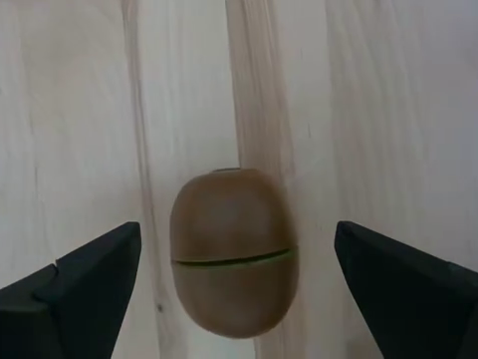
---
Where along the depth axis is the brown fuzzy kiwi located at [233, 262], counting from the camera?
11.8 centimeters.
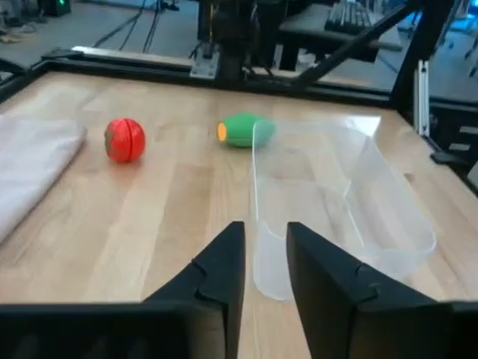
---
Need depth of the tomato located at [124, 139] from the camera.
38.8 centimeters.
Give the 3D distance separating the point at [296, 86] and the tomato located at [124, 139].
40.4 centimeters.
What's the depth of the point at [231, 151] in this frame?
46.8 centimeters.
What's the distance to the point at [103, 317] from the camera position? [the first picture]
7.6 centimeters.
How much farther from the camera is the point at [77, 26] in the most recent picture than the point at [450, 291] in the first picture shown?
382.3 centimeters.
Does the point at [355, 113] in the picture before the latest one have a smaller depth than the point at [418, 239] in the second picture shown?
Yes.
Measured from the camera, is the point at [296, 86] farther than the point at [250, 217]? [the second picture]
Yes.
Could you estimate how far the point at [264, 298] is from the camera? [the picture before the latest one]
12.0 centimeters.
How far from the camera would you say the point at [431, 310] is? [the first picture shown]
7.1 centimeters.
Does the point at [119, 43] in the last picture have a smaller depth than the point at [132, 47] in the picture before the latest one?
No.
